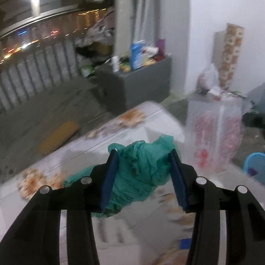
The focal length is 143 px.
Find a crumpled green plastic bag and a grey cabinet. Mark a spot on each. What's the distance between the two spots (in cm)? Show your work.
Crumpled green plastic bag: pixel (141, 169), depth ~ 10.7 cm
Grey cabinet: pixel (141, 84), depth ~ 98.9 cm
Offset across the image ~ 28.9 cm
Depth offset = 98.9 - 10.7 = 88.2 cm
Straight-line distance = sqrt(offset across the image**2 + depth offset**2) = sqrt(28.9**2 + 88.2**2) = 92.8 cm
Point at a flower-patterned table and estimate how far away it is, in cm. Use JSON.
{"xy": [53, 181], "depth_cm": 25.8}
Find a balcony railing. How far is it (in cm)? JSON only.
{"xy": [24, 79], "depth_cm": 145.2}
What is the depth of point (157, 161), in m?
0.107
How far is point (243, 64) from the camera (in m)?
1.165
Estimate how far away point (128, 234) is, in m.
0.190
